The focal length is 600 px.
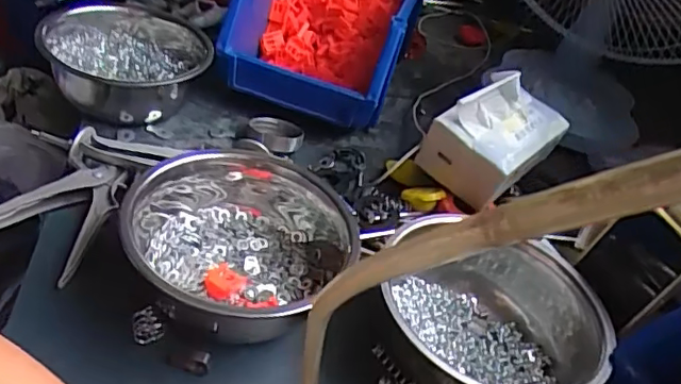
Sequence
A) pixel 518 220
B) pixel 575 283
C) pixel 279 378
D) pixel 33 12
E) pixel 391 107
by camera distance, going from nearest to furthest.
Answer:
pixel 518 220, pixel 279 378, pixel 575 283, pixel 391 107, pixel 33 12

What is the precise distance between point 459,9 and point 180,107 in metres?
0.652

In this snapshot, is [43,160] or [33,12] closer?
[43,160]

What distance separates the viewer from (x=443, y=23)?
107.1 cm

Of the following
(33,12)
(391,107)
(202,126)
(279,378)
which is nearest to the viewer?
(279,378)

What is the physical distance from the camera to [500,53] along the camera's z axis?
0.976m

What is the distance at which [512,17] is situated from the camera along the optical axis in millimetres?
1098

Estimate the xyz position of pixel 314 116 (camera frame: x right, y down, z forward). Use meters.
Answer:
(-0.032, -0.092, 0.729)

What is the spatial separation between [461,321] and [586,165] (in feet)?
1.153

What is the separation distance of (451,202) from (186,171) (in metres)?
0.269

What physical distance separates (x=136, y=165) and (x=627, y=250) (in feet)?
2.050

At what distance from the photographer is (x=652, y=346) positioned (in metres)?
0.453

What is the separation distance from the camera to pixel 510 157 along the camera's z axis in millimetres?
606

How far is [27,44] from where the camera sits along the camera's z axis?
4.717 ft

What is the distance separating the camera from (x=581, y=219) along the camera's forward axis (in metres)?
0.122

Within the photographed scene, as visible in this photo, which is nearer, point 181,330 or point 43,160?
point 181,330

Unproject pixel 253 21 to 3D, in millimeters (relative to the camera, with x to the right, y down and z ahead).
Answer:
(-132, -259, 902)

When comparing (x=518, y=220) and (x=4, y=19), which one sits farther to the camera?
(x=4, y=19)

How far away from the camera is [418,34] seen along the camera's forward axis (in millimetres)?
1002

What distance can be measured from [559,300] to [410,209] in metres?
0.175

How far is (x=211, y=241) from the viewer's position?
53.9 centimetres

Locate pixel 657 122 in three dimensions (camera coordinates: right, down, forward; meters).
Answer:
(0.433, -0.095, 0.847)

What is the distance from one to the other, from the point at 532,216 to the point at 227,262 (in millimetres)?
424
